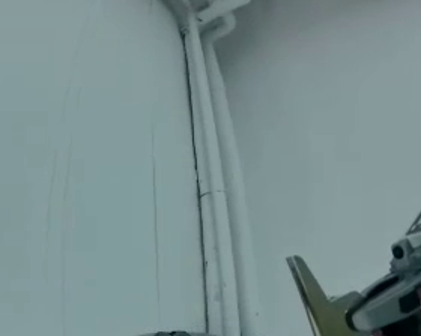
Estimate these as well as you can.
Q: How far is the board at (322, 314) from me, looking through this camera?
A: 8.0 inches.
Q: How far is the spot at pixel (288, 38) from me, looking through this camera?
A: 57.9 inches.
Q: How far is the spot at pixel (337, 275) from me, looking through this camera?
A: 33.9 inches.
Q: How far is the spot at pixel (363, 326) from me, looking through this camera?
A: 7.4 inches.
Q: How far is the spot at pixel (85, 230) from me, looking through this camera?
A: 17.2 inches.
